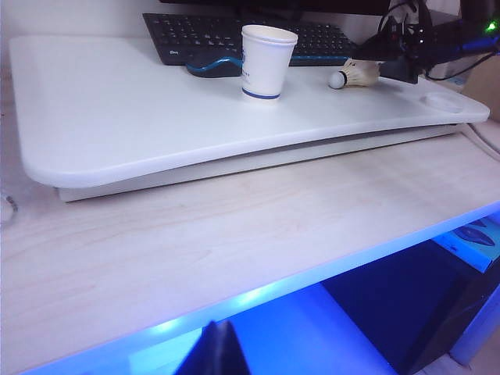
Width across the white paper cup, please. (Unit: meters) 0.061 m
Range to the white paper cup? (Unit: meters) 0.448 m
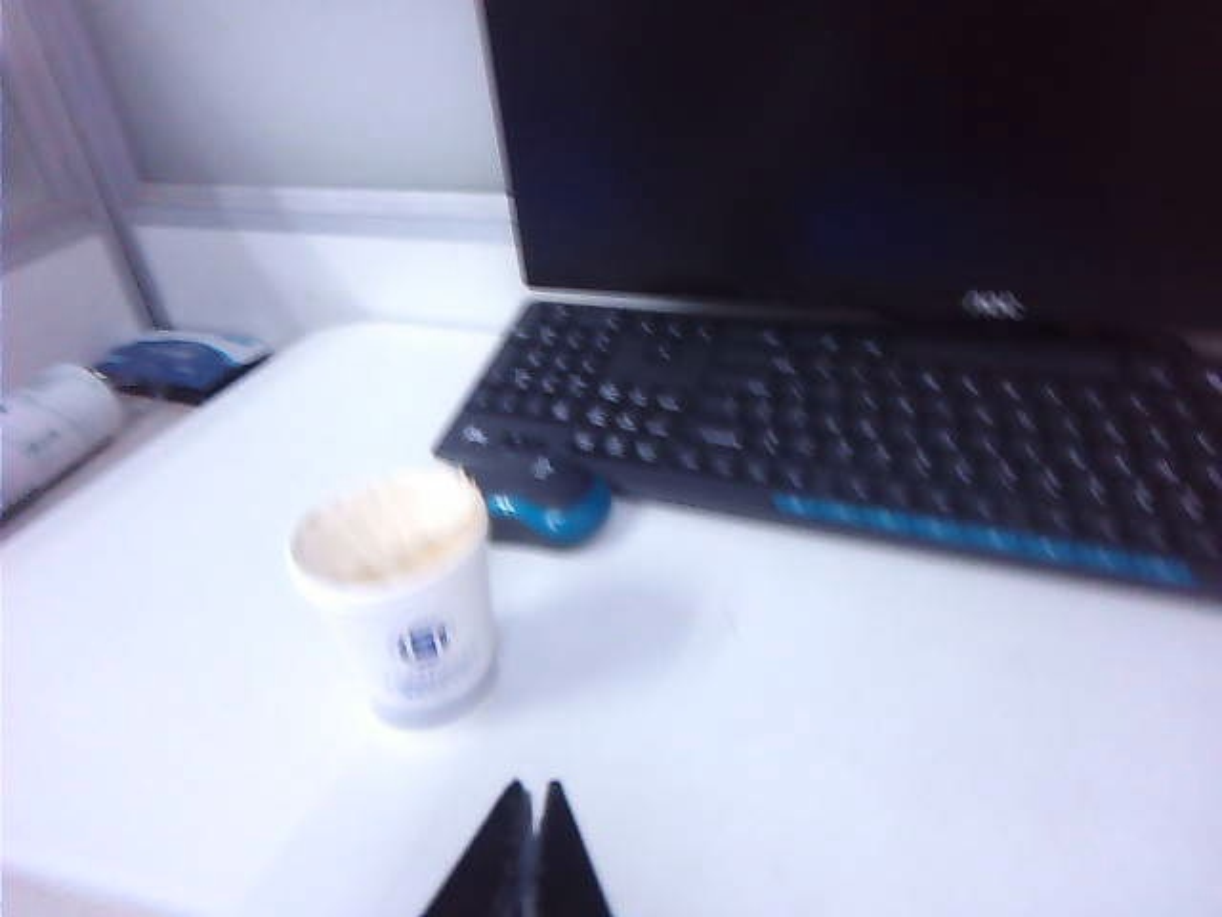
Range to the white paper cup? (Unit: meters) 0.334 m
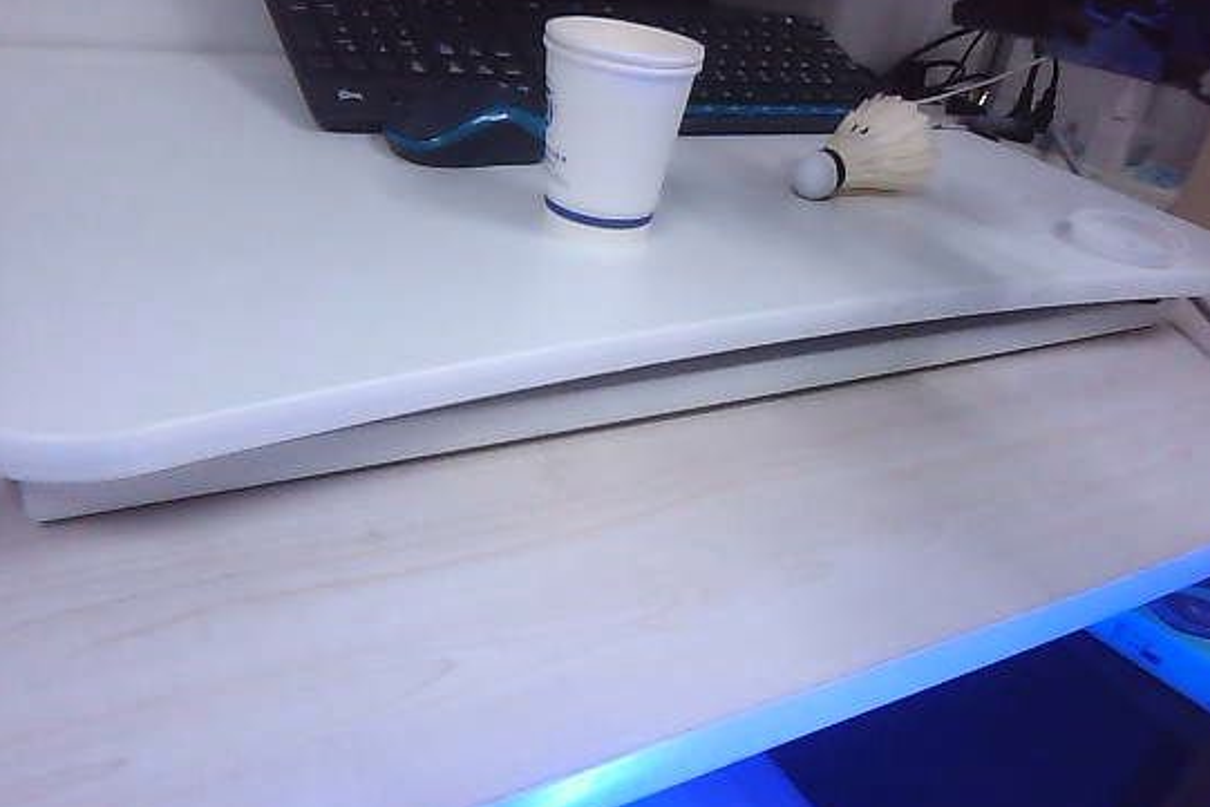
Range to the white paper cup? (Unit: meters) 0.448 m
